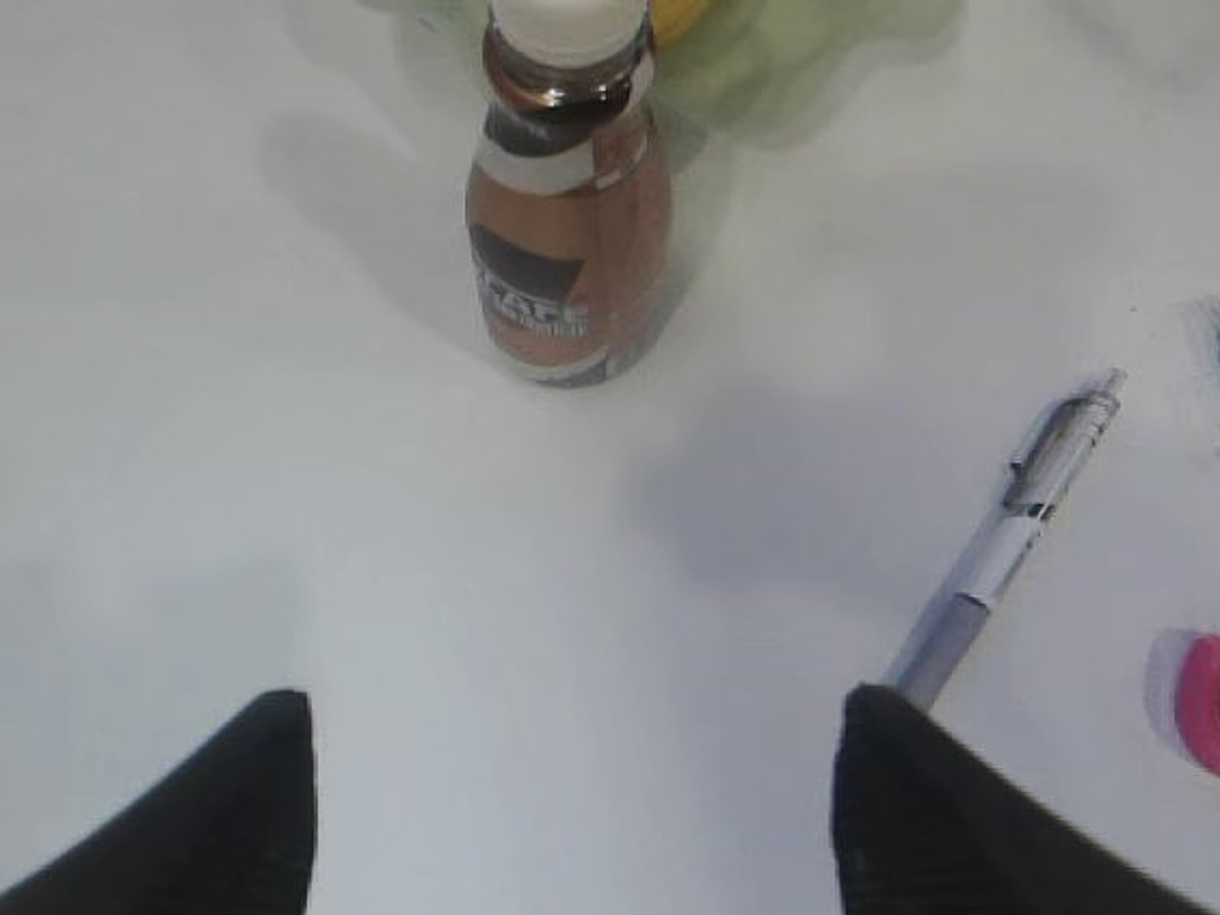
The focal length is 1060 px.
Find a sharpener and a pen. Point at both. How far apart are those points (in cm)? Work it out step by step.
Sharpener: pixel (1214, 701), depth ≈ 30.7 cm
Pen: pixel (1002, 548), depth ≈ 32.8 cm
Gap in the image plane ≈ 6.7 cm
Depth gap = 32.8 − 30.7 = 2.1 cm
Straight-line distance = √(gap in the image plane² + depth gap²) = √(6.7² + 2.1²) = 7.0 cm
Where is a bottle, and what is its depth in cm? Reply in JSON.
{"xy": [565, 206], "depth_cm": 25.9}
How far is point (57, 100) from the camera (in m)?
0.394
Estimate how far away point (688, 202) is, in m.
0.376
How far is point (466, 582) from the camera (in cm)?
33.8
